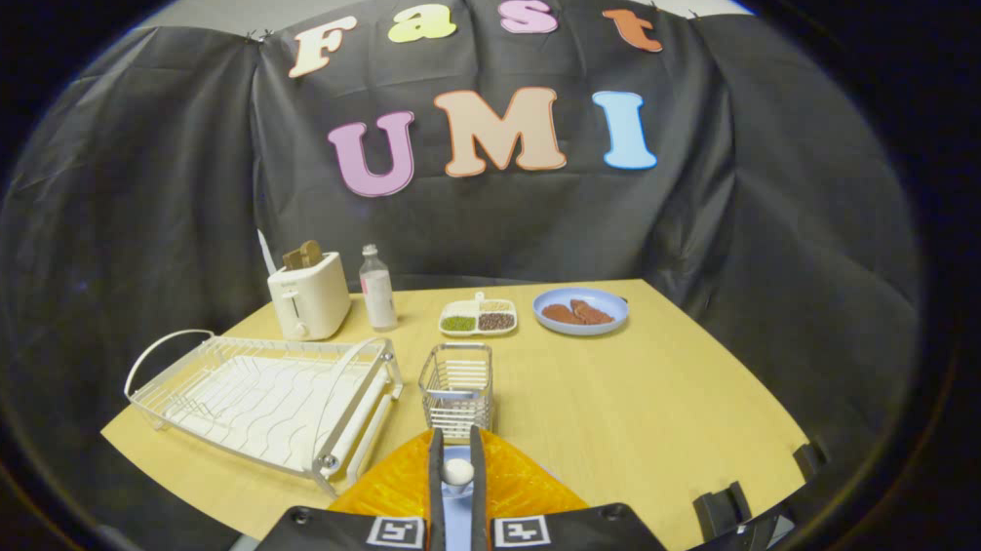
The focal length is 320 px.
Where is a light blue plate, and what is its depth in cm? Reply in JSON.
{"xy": [604, 300], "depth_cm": 62.9}
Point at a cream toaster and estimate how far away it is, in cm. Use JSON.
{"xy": [309, 291], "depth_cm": 58.7}
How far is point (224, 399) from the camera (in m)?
0.428
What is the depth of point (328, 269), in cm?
64.6
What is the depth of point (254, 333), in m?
0.722
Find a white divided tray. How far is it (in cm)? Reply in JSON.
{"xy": [469, 307], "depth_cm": 68.9}
